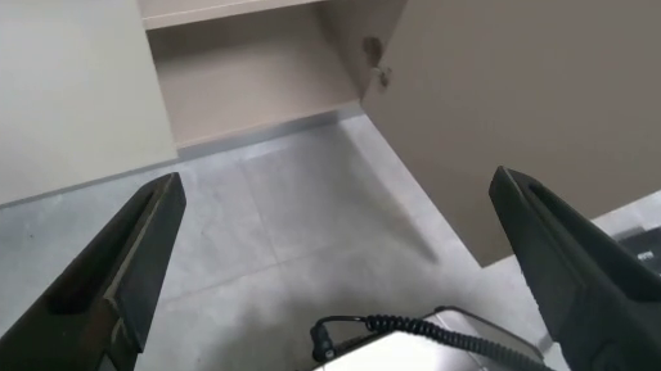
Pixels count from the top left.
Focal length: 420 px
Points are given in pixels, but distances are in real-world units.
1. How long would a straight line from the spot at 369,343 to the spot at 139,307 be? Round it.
49 cm
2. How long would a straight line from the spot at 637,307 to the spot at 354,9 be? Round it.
82 cm
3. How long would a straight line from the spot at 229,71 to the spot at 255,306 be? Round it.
46 cm
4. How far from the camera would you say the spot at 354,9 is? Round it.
82 cm
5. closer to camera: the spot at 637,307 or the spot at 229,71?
the spot at 637,307
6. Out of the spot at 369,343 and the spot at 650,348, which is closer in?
the spot at 650,348
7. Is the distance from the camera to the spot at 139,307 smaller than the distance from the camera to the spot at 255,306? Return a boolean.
true
